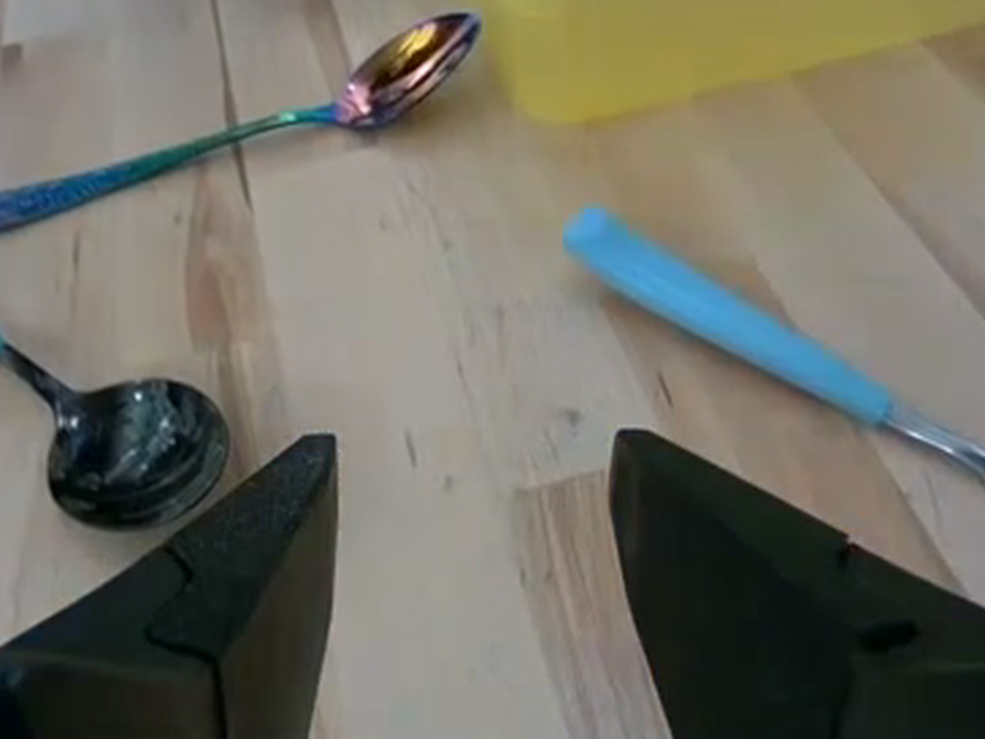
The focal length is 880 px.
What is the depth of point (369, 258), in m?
0.254
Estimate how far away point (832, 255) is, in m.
0.235
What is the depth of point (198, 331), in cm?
24.6
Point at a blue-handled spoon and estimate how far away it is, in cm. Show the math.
Position in the image: (404, 71)
Endpoints: (5, 232), (473, 46)
Apparent size = √((473 - 5)² + (232 - 46)²) = 504 px
Actual size ≈ 16.1 cm
Distance from the camera = focal length · actual size / apparent size = 880 · 16.1 / 504 = 28.1 cm
